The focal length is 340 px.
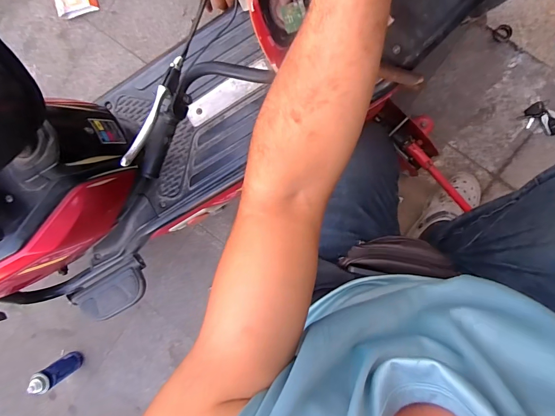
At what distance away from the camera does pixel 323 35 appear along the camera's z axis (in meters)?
0.271

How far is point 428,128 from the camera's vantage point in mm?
870

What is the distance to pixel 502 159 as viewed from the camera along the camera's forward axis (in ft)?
2.990

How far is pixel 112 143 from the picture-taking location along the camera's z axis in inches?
20.40

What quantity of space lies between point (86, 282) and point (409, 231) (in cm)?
81.7

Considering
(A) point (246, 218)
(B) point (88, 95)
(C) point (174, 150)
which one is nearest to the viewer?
(A) point (246, 218)

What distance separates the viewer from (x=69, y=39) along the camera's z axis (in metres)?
1.067

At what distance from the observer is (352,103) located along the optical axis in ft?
0.961

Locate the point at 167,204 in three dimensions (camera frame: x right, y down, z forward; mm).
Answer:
(-216, -7, 666)

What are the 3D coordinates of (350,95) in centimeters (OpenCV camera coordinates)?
(6.2, -9.5, 28.9)

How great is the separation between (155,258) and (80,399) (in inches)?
19.85

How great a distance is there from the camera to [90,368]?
106.4 cm

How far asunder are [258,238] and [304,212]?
53mm

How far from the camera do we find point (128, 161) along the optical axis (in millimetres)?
486

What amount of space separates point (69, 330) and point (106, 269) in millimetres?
491

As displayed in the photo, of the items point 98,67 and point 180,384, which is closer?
point 180,384

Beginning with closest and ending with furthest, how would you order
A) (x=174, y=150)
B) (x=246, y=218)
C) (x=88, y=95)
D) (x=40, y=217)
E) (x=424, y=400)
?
(x=424, y=400)
(x=246, y=218)
(x=40, y=217)
(x=174, y=150)
(x=88, y=95)

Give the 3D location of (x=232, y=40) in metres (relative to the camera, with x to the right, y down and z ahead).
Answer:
(-0.084, -0.309, 0.626)

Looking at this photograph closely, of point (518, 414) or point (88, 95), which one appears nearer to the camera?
point (518, 414)

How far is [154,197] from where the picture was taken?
2.173ft

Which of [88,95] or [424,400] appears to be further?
[88,95]

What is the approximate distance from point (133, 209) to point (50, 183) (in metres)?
0.200

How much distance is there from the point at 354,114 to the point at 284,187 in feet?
0.292
